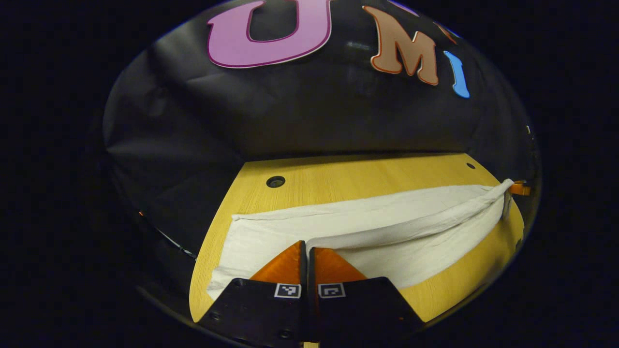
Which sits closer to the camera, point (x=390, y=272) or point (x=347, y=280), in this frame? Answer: point (x=347, y=280)
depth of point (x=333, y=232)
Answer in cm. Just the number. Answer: 22.9
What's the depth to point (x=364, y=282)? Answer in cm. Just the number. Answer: 6.2
